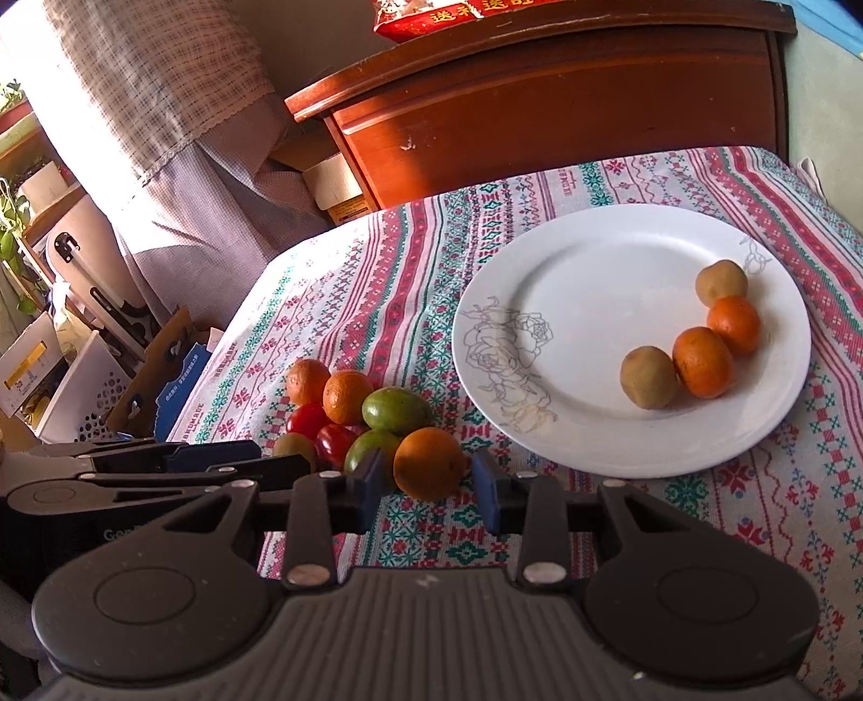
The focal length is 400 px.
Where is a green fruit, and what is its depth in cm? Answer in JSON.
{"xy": [394, 410], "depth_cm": 19.8}
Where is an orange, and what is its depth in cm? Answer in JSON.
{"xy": [702, 358], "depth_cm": 13.7}
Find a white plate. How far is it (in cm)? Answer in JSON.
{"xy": [600, 283], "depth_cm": 22.5}
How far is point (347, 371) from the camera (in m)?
0.225
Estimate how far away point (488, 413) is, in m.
0.181
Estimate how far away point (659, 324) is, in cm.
18.8
